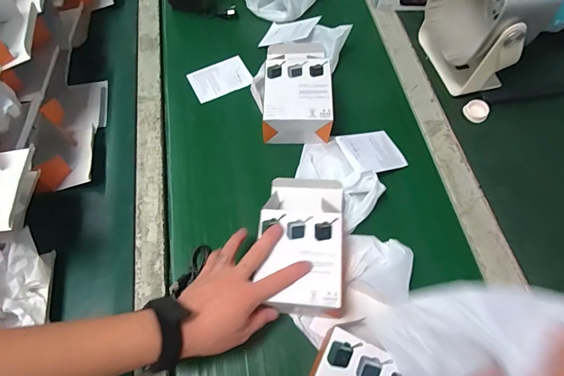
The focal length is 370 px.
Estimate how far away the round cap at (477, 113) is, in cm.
56.7
